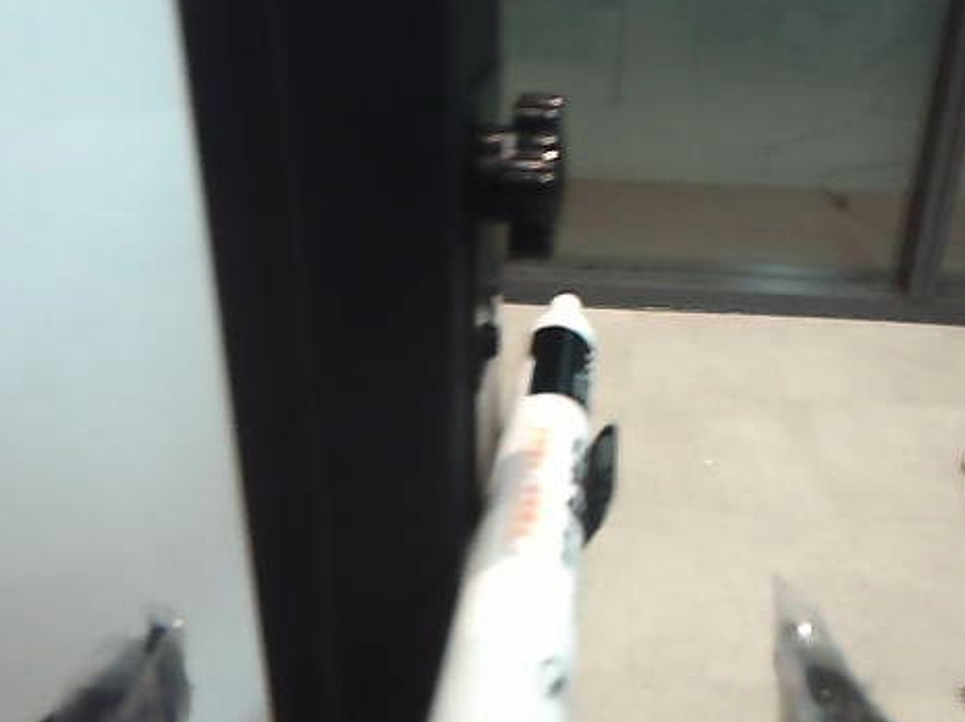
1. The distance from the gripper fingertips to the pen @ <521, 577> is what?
The fingertips are 2.0 cm from the pen @ <521, 577>.
